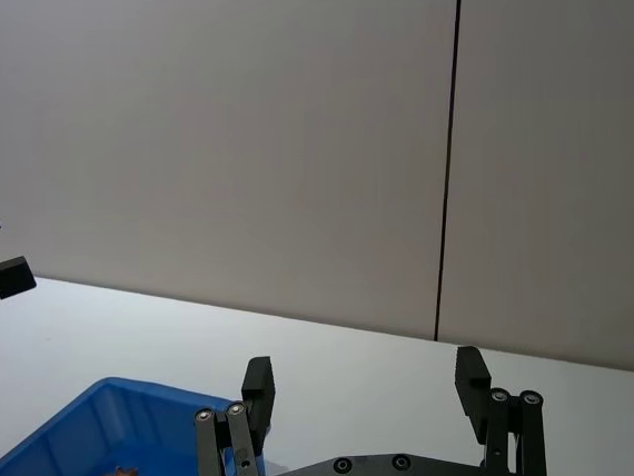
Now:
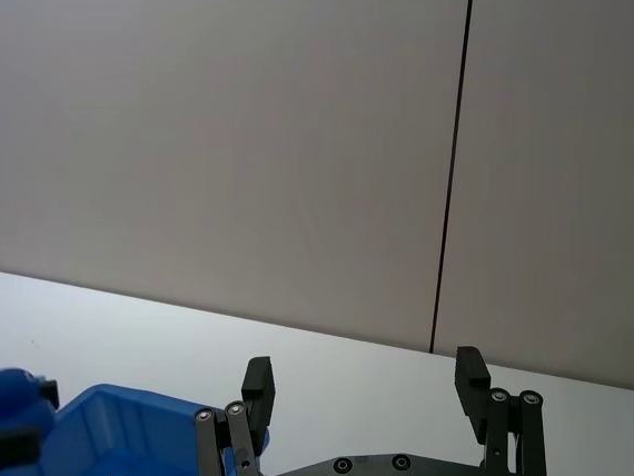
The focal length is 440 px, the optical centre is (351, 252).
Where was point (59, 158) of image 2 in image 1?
[64, 159]
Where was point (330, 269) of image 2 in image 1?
[331, 261]
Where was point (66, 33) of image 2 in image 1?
[65, 36]
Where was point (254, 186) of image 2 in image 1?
[253, 180]
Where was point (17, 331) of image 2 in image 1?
[29, 329]
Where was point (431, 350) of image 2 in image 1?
[435, 338]
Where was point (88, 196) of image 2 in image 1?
[93, 195]
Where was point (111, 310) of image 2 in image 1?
[120, 307]
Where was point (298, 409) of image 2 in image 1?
[301, 398]
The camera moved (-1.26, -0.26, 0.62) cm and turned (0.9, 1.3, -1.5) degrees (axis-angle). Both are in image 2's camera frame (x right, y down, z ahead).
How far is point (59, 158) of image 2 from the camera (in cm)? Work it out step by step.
Match in image 1: (64, 159)
Lens distortion: small
Corrected for the turn = (64, 159) rotated by (-0.9, -1.3, 1.5) degrees = (53, 157)
Disparity in x = 53 − 59 = -6 px, too small to triangulate
Depth ≈ 65.7 cm
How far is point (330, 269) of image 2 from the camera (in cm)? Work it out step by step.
Match in image 1: (331, 261)
Lens distortion: small
Corrected for the turn = (331, 261) rotated by (-0.9, -1.3, 1.5) degrees = (321, 267)
Disparity in x = 321 − 330 = -9 px, too small to triangulate
Depth ≈ 58.3 cm
